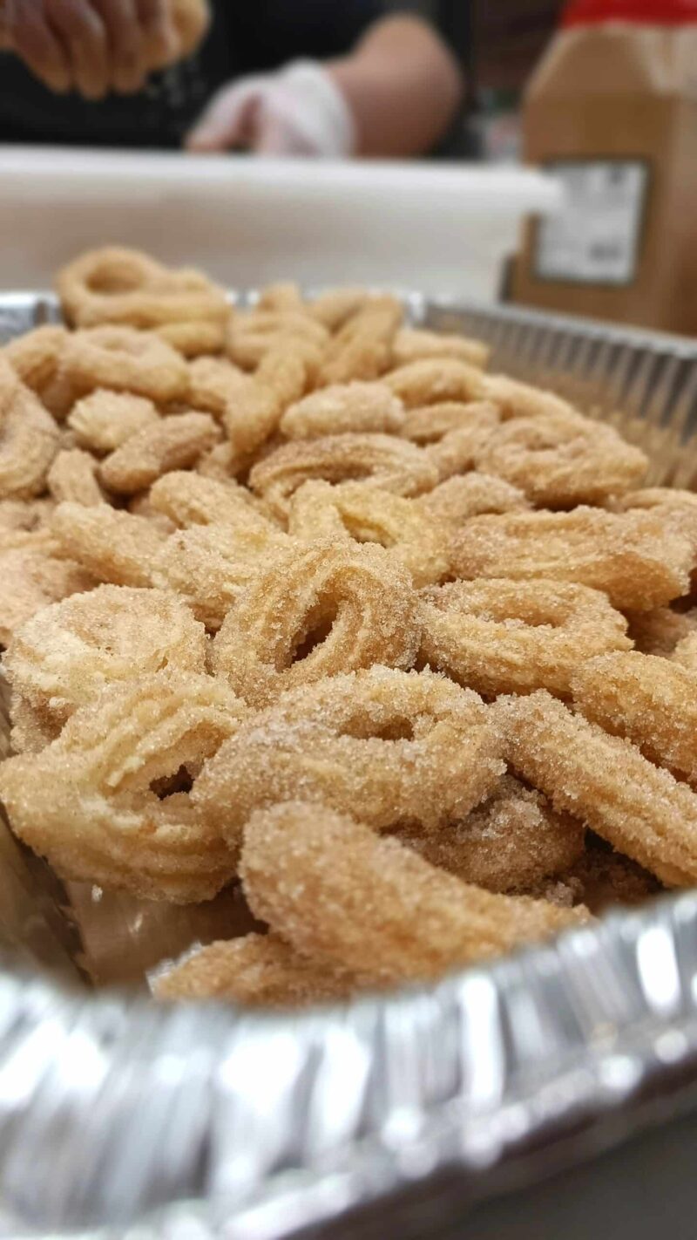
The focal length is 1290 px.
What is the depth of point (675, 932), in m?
0.40
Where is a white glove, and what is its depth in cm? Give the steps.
Position in the image: (279, 115)
Endpoints: (196, 123), (349, 111)
Span in the image = sqrt((349 - 196)^2 + (123 - 111)^2) = 153 px
Physical span ≈ 11.1 cm
Distance from the camera = focal length * physical span / span in the image = 1290 * 11.1 / 153 = 93.6 cm
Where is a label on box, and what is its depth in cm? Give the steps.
Position in the image: (594, 222)
Endpoints: (571, 279), (619, 160)
Span in the image = sqrt((619 - 571)^2 + (279 - 160)^2) = 128 px
Physical span ≈ 7.9 cm
Distance from the camera = focal length * physical span / span in the image = 1290 * 7.9 / 128 = 79.6 cm
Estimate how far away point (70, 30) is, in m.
0.69
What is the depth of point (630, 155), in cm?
76.5
